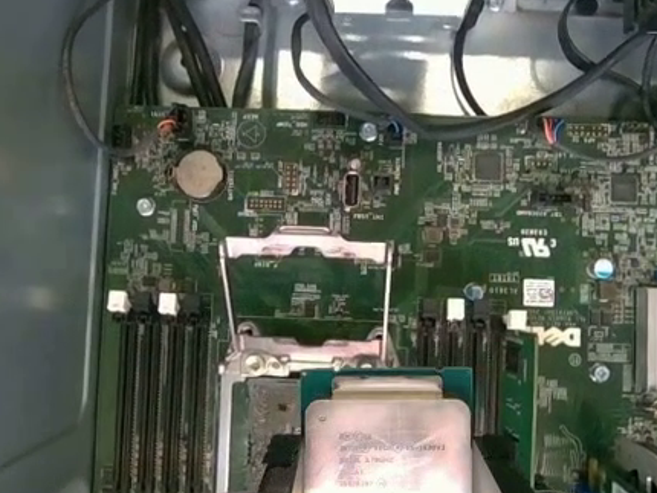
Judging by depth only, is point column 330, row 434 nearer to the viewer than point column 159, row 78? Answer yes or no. Yes
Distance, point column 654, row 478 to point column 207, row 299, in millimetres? 180mm
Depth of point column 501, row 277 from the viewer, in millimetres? 254mm
